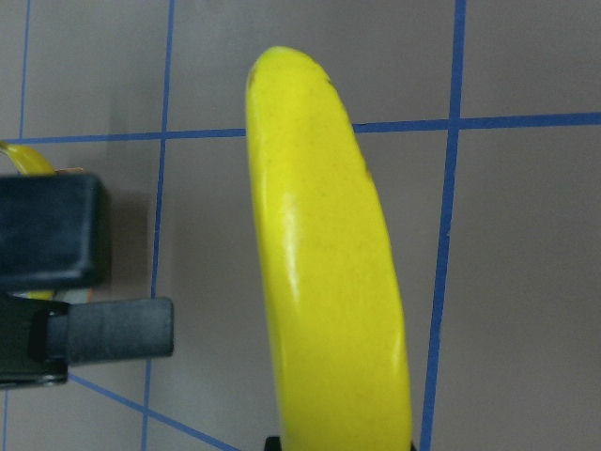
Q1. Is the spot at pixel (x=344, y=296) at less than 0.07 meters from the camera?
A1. no

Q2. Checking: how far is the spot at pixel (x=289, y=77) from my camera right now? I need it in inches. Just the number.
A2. 5.2

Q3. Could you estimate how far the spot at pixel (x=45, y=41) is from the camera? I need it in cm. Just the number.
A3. 78.9

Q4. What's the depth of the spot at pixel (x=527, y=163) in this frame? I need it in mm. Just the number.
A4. 378

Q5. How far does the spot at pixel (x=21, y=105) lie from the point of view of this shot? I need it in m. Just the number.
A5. 0.831

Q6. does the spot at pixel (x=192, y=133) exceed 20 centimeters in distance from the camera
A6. yes

